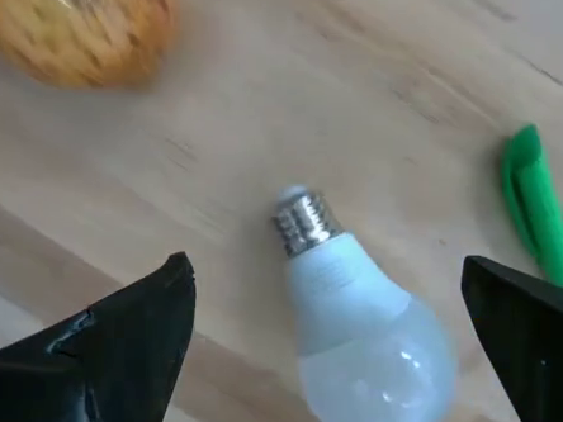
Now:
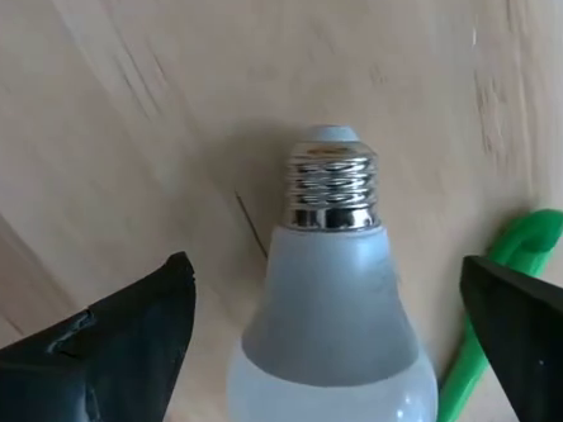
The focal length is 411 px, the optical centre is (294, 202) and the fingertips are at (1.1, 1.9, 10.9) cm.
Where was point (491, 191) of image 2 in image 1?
[465, 146]
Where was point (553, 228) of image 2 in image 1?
[528, 143]
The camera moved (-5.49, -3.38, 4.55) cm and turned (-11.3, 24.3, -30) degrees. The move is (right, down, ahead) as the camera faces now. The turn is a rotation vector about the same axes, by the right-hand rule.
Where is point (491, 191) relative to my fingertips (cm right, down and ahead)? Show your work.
Match in image 1: (465, 146)
Lens distortion: small
Without the rotation = (465, 146) rotated by (11.3, -24.3, 30) degrees = (316, 117)
Shift in x = 316 - 491 = -175 px
Pixels from centre = 316 - 294 = 22 px
Depth = (focal length * move right - pixels from centre * move ahead) / shift = (411 * (-5.49) - 22 * 4.55) / (-175) = (-2256.39 - 100.1) / (-175) = -2356.49 / (-175) = 13.5 cm
Right of the camera = (x - centre x) * depth / focal length = (491 - 294) * 13.5 / 411 = 6.5 cm
Down from the camera = (y - centre y) * depth / focal length = (191 - 202) * 13.5 / 411 = -0.4 cm
Offset = (right, down, depth) - fingertips = (6.5, -0.4, 13.5) - (1.1, 1.9, 10.9) = (5.4, -2.3, 2.6) cm
Would the fingertips close on that exact spot? no
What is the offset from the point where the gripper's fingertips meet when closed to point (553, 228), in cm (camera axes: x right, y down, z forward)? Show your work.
Match in image 1: (528, 143)
Lens distortion: small
Without the rotation = (528, 143) rotated by (11.3, -24.3, 30) degrees = (359, 145)
Shift in x = 359 - 553 = -194 px
Pixels from centre = 359 - 294 = 65 px
Depth = (focal length * move right - pixels from centre * move ahead) / shift = (411 * (-5.49) - 65 * 4.55) / (-194) = (-2256.39 - 295.75) / (-194) = -2552.14 / (-194) = 13.2 cm
Right of the camera = (x - centre x) * depth / focal length = (553 - 294) * 13.2 / 411 = 8.3 cm
Down from the camera = (y - centre y) * depth / focal length = (228 - 202) * 13.2 / 411 = 0.8 cm
Offset = (right, down, depth) - fingertips = (8.3, 0.8, 13.2) - (1.1, 1.9, 10.9) = (7.2, -1.1, 2.3) cm
Would the fingertips close on that exact spot? no
